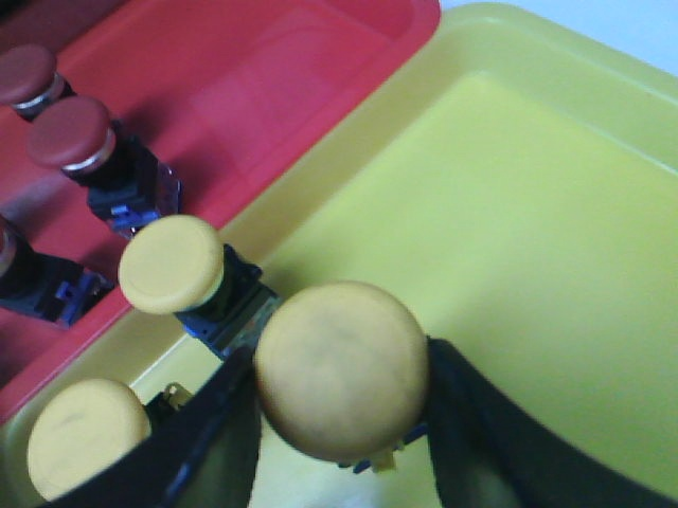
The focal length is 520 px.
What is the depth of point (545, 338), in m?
0.219
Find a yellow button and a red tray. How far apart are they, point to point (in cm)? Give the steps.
Yellow button: pixel (171, 270), depth ≈ 18.1 cm
Red tray: pixel (229, 85), depth ≈ 32.4 cm
Gap across the image ≈ 10.7 cm
Depth gap = 32.4 - 18.1 = 14.3 cm
Total distance = sqrt(gap across the image^2 + depth gap^2) = sqrt(10.7^2 + 14.3^2) = 17.9 cm
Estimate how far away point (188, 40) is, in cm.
35.3
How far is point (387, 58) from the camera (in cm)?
26.5
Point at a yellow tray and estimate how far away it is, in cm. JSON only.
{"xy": [500, 187], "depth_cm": 25.5}
